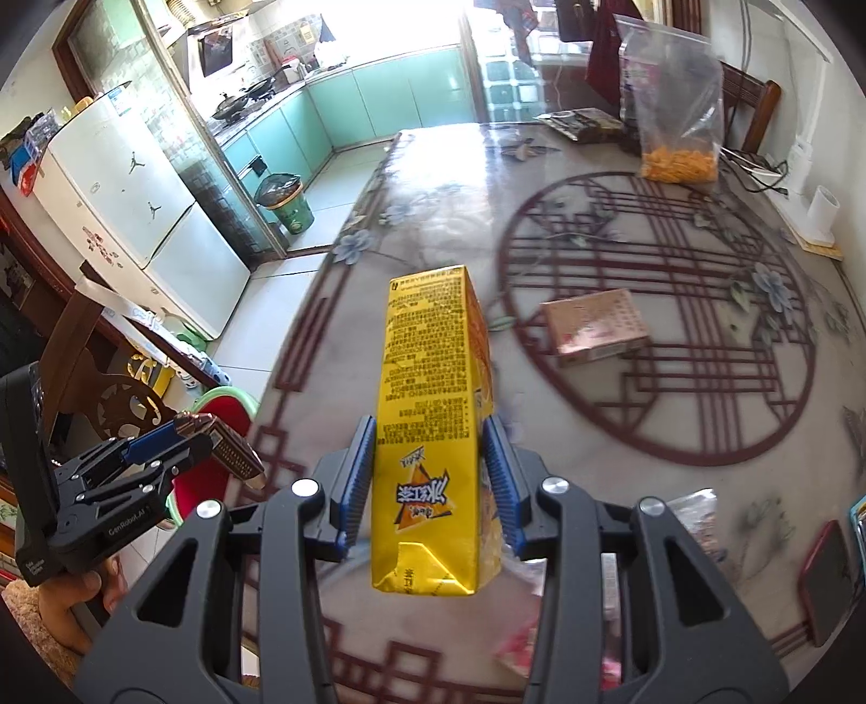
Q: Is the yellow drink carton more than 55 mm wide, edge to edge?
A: Nope
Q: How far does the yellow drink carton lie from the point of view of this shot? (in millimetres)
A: ~108 mm
